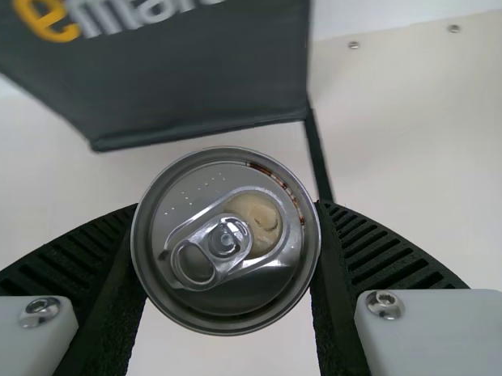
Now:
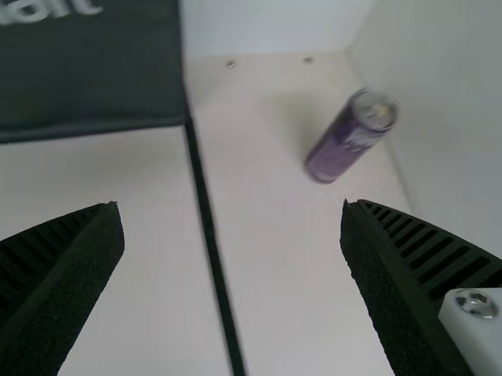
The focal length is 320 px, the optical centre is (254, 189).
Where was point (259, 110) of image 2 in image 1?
[390, 95]
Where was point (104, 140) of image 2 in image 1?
[223, 138]
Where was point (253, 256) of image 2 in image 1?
hidden
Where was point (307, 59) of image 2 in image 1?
[450, 28]
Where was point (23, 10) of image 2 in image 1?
[151, 10]
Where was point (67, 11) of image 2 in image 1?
[193, 5]
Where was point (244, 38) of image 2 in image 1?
[371, 11]
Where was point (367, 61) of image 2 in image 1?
out of view
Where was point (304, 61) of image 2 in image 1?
[447, 30]
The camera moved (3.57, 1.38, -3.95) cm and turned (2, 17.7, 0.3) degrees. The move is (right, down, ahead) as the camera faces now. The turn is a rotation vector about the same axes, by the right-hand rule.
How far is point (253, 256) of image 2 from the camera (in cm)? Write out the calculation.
Same point in image 1: hidden, so can't triangulate
Estimated depth ≈ 41.1 cm
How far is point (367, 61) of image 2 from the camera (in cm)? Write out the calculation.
Same point in image 1: out of view, so can't triangulate
Estimated depth ≈ 53.6 cm
